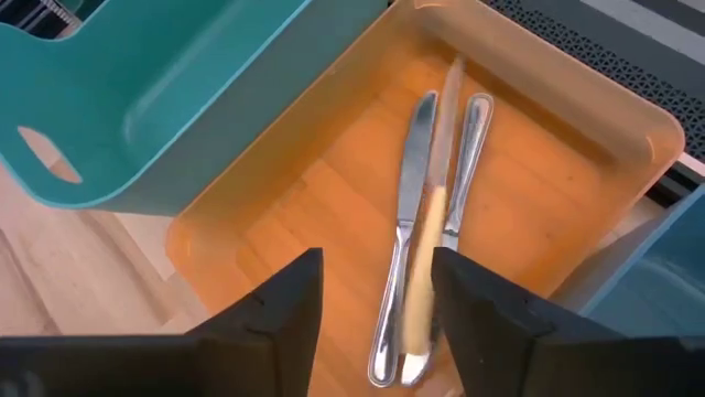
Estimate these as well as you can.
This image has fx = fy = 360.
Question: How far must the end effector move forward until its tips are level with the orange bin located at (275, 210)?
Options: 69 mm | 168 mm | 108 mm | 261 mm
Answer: 168 mm

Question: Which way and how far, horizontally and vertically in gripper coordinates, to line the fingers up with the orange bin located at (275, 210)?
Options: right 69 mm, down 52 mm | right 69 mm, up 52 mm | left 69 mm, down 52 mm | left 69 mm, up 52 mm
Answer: left 69 mm, down 52 mm

